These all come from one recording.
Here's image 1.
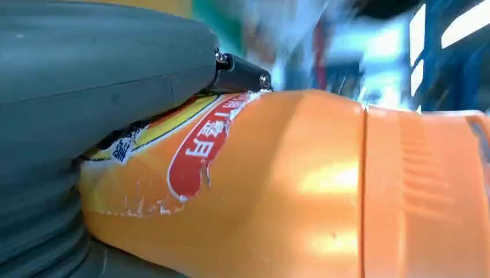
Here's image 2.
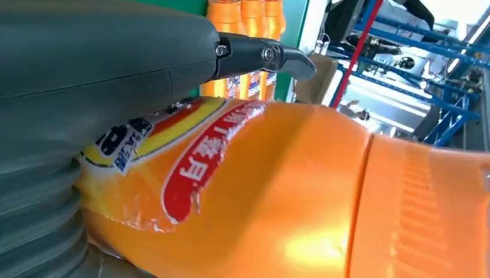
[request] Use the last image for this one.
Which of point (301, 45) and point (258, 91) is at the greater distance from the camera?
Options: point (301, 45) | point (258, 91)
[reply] point (301, 45)
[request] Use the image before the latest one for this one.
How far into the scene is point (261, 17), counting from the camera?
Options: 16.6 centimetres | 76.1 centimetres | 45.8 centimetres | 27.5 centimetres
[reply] 76.1 centimetres
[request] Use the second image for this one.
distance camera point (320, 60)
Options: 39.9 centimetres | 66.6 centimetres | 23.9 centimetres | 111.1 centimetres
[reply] 111.1 centimetres
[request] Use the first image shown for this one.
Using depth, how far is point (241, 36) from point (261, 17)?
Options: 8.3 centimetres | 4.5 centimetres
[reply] 8.3 centimetres
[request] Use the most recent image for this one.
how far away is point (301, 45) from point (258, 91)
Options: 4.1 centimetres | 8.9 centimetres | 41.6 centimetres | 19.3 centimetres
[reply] 41.6 centimetres
